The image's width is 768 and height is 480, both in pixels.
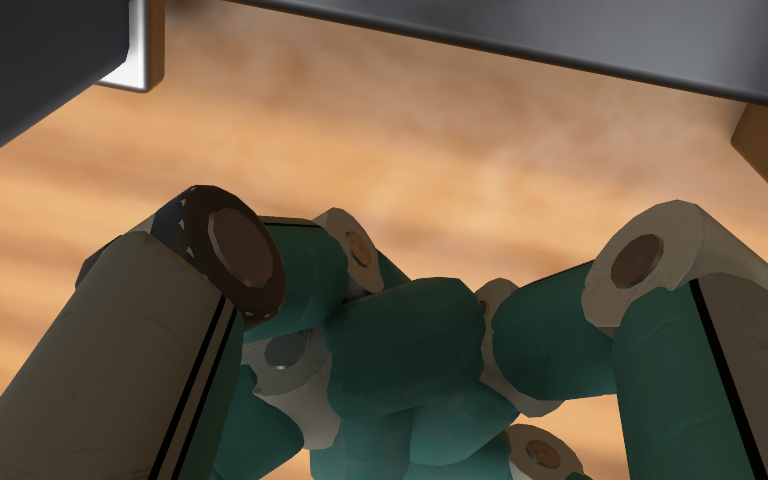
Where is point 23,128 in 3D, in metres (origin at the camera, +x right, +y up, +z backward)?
(-0.070, 0.022, -0.131)

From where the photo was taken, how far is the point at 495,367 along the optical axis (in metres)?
0.100

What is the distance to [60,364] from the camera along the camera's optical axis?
57mm

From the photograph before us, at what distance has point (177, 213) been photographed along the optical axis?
0.242 feet

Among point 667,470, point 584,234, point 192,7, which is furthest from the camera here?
point 584,234

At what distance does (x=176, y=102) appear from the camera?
219 mm

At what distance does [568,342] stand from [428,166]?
144 mm

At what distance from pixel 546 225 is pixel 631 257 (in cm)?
15.6

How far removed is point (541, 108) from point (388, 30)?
60mm

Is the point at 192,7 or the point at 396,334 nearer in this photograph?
the point at 396,334

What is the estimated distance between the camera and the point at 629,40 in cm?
17.2

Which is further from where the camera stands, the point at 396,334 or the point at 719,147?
the point at 719,147

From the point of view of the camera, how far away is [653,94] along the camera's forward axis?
0.206m

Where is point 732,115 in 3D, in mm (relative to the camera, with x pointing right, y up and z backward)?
(106, 38, -208)

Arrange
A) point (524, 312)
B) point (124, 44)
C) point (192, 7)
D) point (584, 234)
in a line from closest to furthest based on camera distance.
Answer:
point (524, 312) < point (124, 44) < point (192, 7) < point (584, 234)

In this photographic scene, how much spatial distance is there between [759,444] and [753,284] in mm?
21

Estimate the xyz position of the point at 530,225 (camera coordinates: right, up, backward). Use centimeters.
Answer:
(5.0, 0.5, -23.2)

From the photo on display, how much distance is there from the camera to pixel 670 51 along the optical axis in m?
0.172

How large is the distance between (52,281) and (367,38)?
153 millimetres

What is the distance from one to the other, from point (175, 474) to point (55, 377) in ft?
0.041

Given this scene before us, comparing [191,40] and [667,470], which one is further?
[191,40]

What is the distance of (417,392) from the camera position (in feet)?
0.324

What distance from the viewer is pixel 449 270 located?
243 mm
